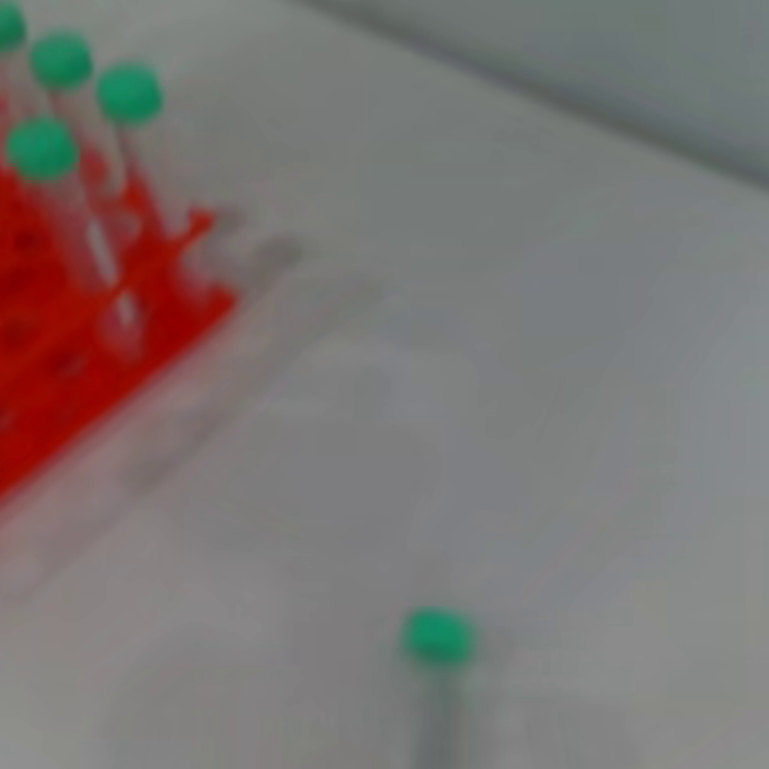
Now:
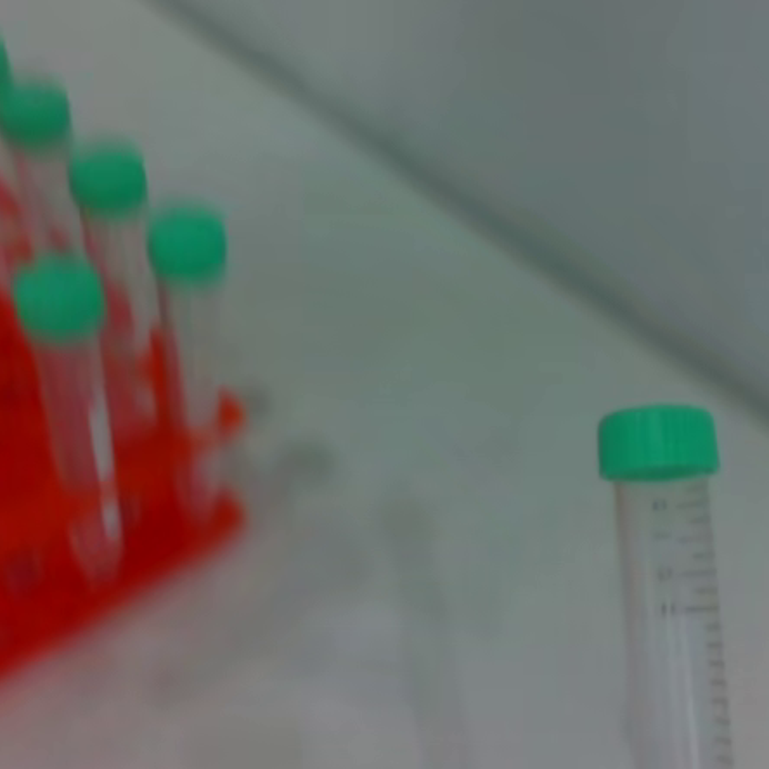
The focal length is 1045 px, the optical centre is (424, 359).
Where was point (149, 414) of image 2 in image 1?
[137, 232]
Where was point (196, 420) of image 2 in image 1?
[173, 228]
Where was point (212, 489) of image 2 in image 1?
[203, 281]
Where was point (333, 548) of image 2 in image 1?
[307, 316]
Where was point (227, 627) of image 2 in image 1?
[237, 384]
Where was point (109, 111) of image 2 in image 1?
[63, 15]
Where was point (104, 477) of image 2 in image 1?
[112, 281]
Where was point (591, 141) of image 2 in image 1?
out of view
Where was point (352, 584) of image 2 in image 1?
[326, 338]
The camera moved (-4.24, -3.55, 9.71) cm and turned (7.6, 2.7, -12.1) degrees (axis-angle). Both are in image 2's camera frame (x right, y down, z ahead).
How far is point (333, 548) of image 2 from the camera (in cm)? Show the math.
Same point in image 1: (307, 316)
Lens distortion: small
With the camera's turn undone = (307, 316) rotated by (-7.6, -2.7, 12.1) degrees = (254, 425)
Shift in y = 425 − 548 = -123 px
Pixels from centre = 425 − 359 = 66 px
Depth = (focal length × move down − pixels from centre × move ahead) ÷ shift = (1045 × (-3.55) − 66 × 9.71) ÷ (-123) = (-3709.75 − 640.86) ÷ (-123) = -4350.61 ÷ (-123) = 35.4 cm
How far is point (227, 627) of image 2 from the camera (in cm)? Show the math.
Same point in image 1: (237, 384)
Lens distortion: small
With the camera's turn undone = (237, 384) rotated by (-7.6, -2.7, 12.1) degrees = (168, 478)
Shift in y = 478 − 627 = -149 px
Pixels from centre = 478 − 359 = 119 px
Depth = (focal length × move down − pixels from centre × move ahead) ÷ shift = (1045 × (-3.55) − 119 × 9.71) ÷ (-149) = (-3709.75 − 1155.49) ÷ (-149) = -4865.24 ÷ (-149) = 32.7 cm
